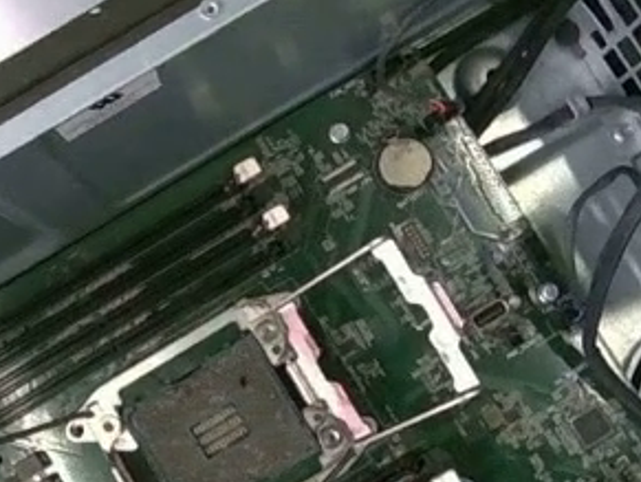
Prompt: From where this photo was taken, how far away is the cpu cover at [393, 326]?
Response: 33.8 centimetres

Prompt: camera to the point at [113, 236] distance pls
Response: 33.4 centimetres

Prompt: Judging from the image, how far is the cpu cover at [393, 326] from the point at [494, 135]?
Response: 9.2 centimetres

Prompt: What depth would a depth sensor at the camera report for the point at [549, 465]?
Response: 33.5 centimetres

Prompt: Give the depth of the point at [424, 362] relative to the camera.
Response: 33.7 centimetres

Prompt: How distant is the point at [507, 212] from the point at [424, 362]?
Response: 6.6 centimetres

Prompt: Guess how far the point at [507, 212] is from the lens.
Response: 34.7 centimetres

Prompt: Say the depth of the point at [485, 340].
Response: 34.0 centimetres

